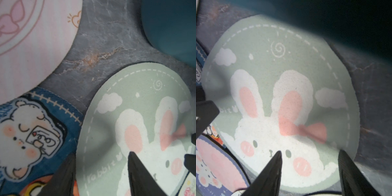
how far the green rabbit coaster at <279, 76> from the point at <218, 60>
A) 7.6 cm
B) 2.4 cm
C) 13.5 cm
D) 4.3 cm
A)
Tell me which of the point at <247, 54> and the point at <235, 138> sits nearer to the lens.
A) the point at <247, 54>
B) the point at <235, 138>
A)
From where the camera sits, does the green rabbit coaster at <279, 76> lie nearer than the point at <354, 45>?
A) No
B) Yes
A)
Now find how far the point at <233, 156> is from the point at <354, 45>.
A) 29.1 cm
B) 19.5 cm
B)
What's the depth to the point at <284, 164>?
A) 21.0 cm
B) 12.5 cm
B)
